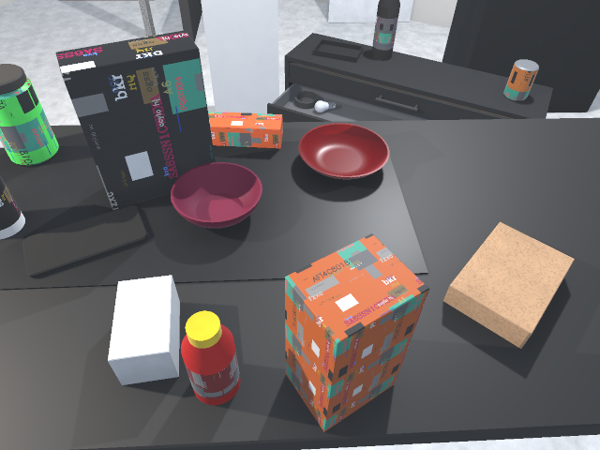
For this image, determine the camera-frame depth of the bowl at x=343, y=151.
Approximately 750mm.
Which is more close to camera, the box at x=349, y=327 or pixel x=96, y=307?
The box at x=349, y=327 is nearer.
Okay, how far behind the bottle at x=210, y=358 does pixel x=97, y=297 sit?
Roughly 145mm farther from the camera.
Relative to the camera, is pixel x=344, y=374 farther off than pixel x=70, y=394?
no
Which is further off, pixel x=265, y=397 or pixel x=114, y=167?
Pixel x=114, y=167, it's more distant.
